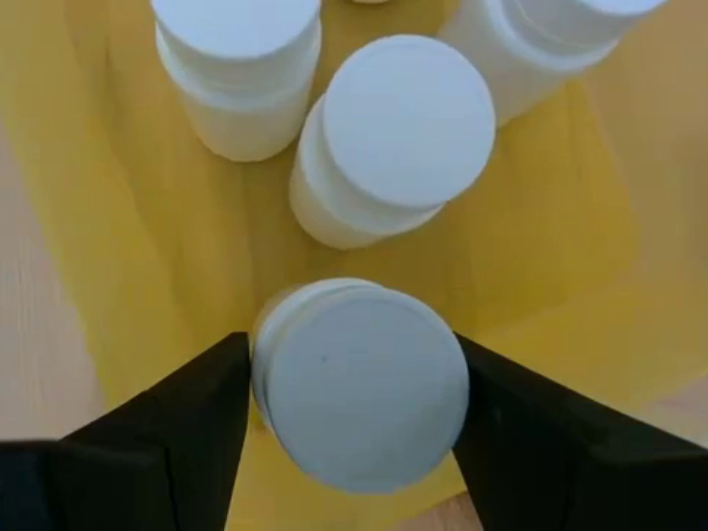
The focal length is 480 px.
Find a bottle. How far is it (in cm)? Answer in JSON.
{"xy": [238, 46], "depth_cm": 9.4}
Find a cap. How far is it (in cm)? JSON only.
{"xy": [409, 117], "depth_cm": 9.6}
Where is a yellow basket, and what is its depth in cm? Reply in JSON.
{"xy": [592, 263], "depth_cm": 17.5}
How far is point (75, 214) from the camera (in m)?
0.160
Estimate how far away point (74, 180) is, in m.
0.160
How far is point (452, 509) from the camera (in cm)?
16.6
